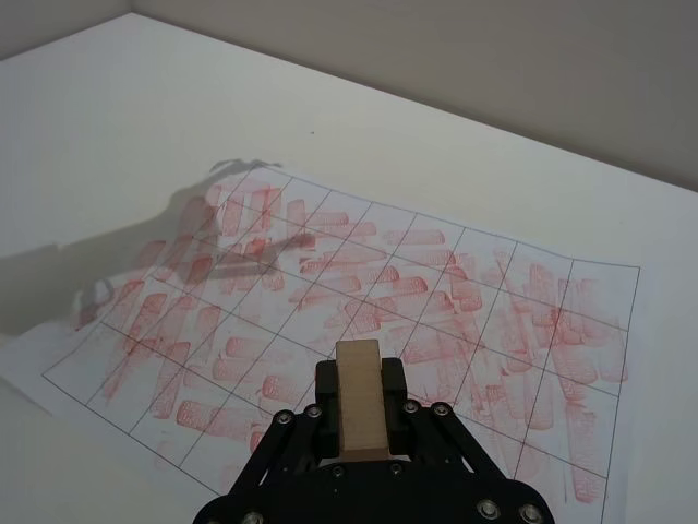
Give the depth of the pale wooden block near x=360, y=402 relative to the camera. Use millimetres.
151
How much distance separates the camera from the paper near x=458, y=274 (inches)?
9.7
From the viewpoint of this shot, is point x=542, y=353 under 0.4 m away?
yes
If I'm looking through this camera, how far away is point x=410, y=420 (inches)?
5.5
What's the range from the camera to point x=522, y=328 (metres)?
0.223
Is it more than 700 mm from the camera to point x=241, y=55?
no
